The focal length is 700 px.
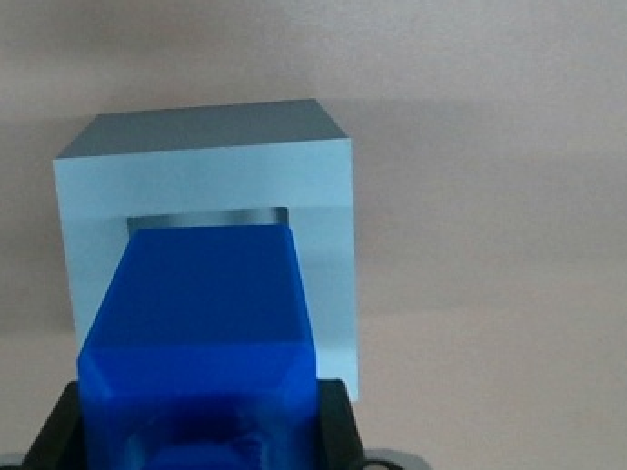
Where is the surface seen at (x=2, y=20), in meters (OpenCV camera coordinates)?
(-0.122, -0.084, 0.259)

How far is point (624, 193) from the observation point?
1.043ft

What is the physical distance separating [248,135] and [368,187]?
0.09 metres

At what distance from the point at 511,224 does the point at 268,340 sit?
20.6 centimetres

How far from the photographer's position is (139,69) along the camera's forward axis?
10.73 inches

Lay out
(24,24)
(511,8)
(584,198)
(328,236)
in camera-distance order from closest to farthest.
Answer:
1. (328,236)
2. (24,24)
3. (511,8)
4. (584,198)

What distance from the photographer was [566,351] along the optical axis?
13.41 inches

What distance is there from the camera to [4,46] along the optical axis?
0.26 meters

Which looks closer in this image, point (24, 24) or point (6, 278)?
point (24, 24)

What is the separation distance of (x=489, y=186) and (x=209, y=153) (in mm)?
146

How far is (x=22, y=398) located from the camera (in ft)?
1.03

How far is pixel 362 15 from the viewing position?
0.28 m

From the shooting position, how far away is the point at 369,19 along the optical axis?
0.28 meters

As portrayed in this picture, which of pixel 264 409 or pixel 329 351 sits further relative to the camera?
pixel 329 351

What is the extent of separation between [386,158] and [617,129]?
0.10 meters

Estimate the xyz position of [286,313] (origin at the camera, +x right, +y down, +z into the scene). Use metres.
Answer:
(-0.006, 0.016, 0.145)

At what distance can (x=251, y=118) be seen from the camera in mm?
253

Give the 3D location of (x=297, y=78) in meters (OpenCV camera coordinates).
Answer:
(-0.007, -0.064, 0.282)

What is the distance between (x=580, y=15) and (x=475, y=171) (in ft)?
0.25

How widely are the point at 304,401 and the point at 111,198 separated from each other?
106mm

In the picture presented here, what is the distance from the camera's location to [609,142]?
12.16 inches

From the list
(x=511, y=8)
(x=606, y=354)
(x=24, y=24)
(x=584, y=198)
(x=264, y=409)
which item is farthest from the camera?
(x=606, y=354)

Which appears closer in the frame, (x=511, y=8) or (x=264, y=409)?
(x=264, y=409)
